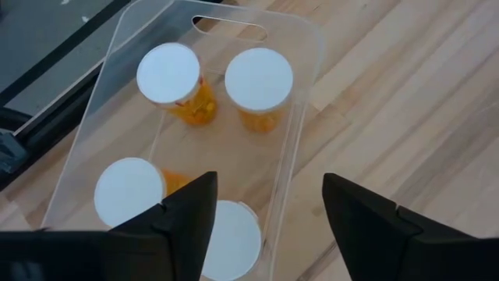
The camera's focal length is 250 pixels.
Prompt: If I'm facing the camera, should I look to my right or left of the pale amber medicine bottle at <172, 84> to find the white cap at <259, 73>?
[A] right [B] left
Response: B

Prompt: Loading items starting from the right side of the image, is the white cap at <259, 73> loaded before or after the pale amber medicine bottle at <172, 84>?
[A] before [B] after
Response: A

